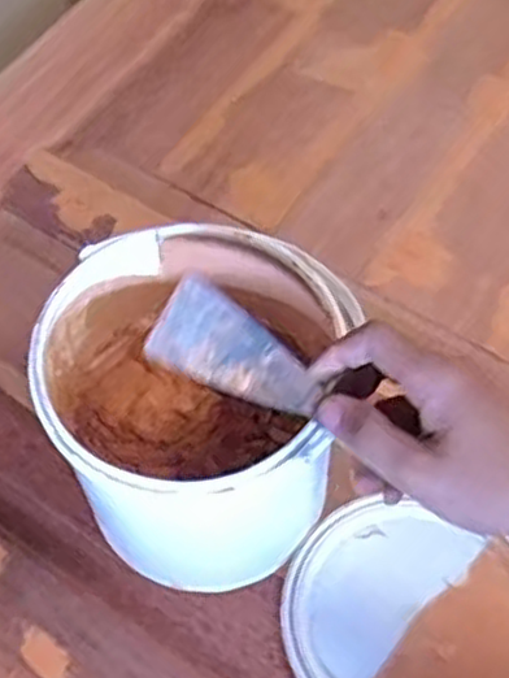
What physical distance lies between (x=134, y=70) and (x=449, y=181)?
13.44 inches

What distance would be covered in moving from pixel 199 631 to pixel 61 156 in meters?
0.463

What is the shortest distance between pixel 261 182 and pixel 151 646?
426mm

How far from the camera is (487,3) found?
0.928 m

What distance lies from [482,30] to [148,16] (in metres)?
0.339

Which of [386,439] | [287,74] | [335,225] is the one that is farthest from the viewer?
[287,74]

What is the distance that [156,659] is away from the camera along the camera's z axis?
591 millimetres

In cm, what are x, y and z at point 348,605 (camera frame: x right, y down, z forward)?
(6.6, 18.9, 62.2)

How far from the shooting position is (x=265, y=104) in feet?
2.849

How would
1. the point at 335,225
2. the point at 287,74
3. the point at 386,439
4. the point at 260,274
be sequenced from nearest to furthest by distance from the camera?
the point at 386,439, the point at 260,274, the point at 335,225, the point at 287,74

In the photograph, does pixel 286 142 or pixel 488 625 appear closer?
pixel 488 625

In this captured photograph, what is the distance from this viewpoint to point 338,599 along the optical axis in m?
0.623

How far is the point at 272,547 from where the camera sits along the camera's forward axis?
2.016 ft

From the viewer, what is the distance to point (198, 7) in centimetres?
94.3

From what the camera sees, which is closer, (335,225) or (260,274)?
(260,274)

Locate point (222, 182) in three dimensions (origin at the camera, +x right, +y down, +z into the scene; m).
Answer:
(-0.030, -0.144, 0.822)

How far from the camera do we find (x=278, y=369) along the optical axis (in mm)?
458

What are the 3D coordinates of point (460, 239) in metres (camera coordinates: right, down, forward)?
(0.174, -0.084, 0.766)

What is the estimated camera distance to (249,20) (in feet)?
3.127

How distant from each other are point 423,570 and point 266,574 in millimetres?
111

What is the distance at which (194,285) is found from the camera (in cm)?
45.9

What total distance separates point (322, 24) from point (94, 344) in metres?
0.508
